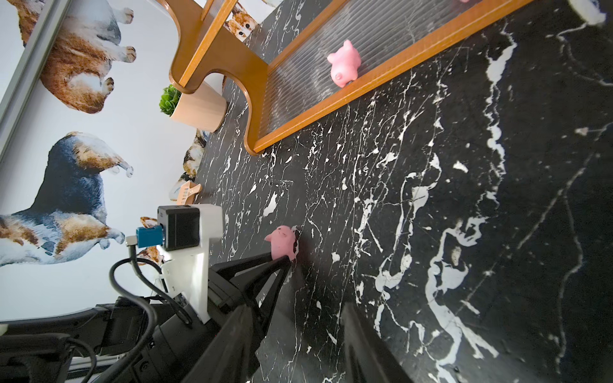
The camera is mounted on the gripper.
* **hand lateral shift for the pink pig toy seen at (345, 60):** right: 5 cm
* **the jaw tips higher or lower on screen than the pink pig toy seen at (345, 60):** lower
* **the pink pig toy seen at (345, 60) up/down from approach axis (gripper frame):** up: 11 cm
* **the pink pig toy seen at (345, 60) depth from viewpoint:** 24 cm
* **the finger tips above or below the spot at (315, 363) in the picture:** above
